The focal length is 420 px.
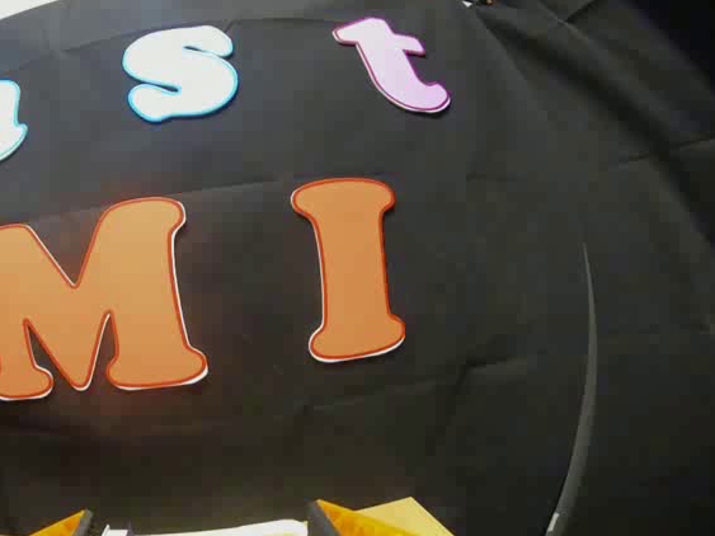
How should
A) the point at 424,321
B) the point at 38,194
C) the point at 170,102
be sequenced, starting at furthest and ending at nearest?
the point at 424,321 → the point at 170,102 → the point at 38,194

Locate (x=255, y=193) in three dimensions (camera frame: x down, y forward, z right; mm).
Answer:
(-129, 598, -146)

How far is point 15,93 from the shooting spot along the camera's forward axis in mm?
477

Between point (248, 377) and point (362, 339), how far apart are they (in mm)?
196

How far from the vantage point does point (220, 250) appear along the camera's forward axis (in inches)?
22.55

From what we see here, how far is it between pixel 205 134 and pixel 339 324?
39.5cm

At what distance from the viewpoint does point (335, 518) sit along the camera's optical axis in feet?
0.383

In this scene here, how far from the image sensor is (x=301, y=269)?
62.1cm

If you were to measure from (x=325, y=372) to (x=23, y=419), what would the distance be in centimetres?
51.9

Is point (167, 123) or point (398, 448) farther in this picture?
point (398, 448)

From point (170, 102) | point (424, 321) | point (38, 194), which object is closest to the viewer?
point (38, 194)

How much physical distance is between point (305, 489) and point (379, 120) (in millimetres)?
758

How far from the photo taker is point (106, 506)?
0.510 meters

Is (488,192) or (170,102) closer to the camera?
(170,102)

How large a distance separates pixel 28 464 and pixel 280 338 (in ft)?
1.729

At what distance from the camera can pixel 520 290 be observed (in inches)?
31.21

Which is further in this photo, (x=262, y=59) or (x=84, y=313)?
(x=262, y=59)

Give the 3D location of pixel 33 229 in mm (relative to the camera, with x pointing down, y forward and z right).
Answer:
(-88, 463, -462)

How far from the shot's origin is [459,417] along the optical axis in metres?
0.753

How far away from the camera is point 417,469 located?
73.4cm

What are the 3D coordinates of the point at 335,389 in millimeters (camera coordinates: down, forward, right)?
(221, 644, -28)

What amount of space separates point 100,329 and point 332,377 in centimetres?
37.4

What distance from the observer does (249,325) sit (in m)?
0.587
